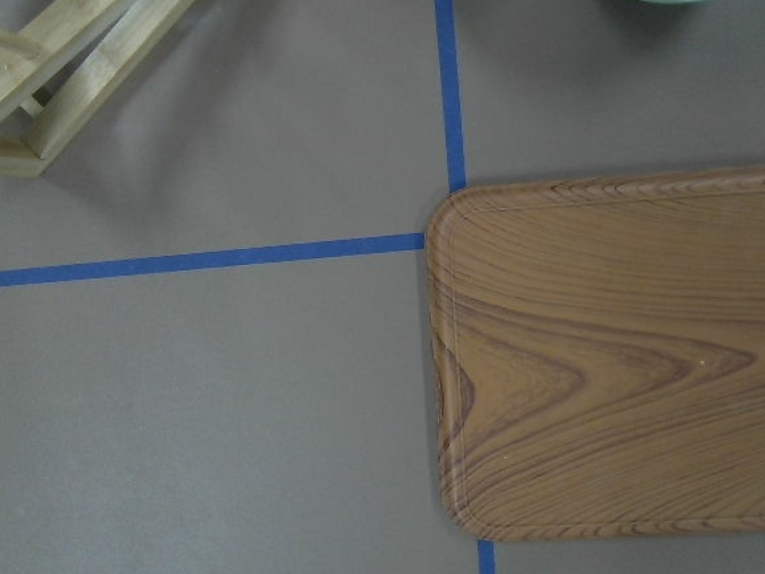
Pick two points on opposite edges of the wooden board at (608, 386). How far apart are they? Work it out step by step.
Physical span ≈ 21.3 cm
Opposite edges: (599, 180), (615, 534)
Span in pixels = sqrt((615 - 599)^2 + (534 - 180)^2) = 354 px
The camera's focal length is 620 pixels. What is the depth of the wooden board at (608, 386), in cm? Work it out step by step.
Depth = focal length * physical span / span in pixels = 620 * 21.3 / 354 = 37.3 cm
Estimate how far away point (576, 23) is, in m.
0.353
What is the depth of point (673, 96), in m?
0.353
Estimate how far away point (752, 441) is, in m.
0.361
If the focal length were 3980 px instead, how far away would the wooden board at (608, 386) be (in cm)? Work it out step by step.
Depth = focal length * physical span / span in pixels = 3980 * 21.3 / 354 = 239.5 cm
